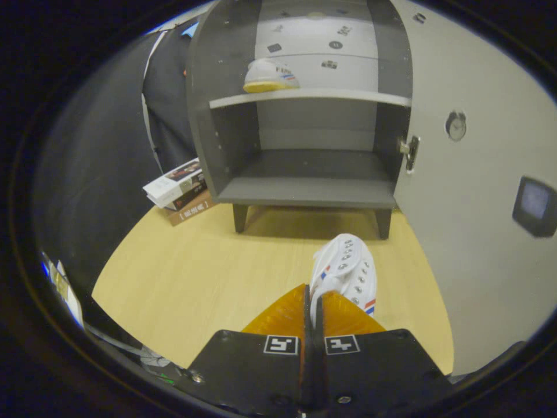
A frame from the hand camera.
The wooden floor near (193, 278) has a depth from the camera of 0.335 m.
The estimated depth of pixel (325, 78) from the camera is 0.380 m.
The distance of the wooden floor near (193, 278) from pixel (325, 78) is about 0.652 m.
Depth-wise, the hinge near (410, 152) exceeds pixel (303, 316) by 0.103 m.
